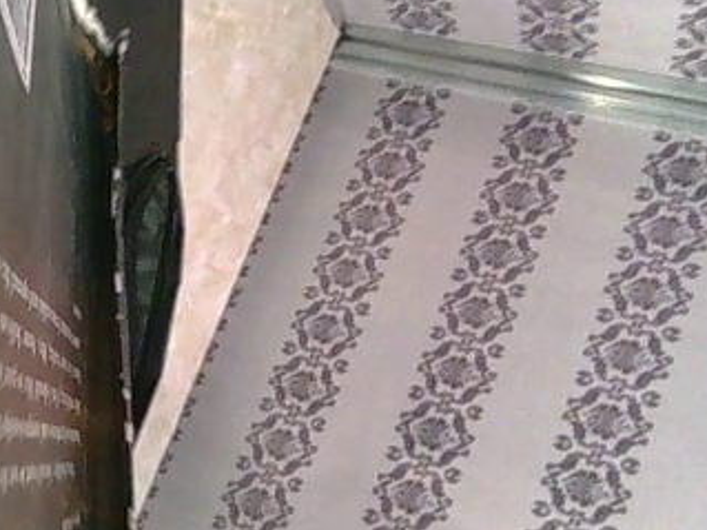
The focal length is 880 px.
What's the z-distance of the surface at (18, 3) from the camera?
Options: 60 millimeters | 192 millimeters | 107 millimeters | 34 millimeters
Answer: 107 millimeters
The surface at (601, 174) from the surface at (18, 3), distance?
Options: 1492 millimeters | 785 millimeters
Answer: 785 millimeters
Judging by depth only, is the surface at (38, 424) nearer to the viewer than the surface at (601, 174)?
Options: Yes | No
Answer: Yes
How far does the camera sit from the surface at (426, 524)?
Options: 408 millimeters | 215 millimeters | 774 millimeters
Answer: 774 millimeters
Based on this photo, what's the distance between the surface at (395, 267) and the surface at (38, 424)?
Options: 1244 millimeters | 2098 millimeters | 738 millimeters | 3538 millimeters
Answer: 738 millimeters
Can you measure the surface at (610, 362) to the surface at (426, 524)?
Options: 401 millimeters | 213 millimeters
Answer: 213 millimeters
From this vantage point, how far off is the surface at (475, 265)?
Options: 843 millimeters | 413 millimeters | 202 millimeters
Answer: 843 millimeters
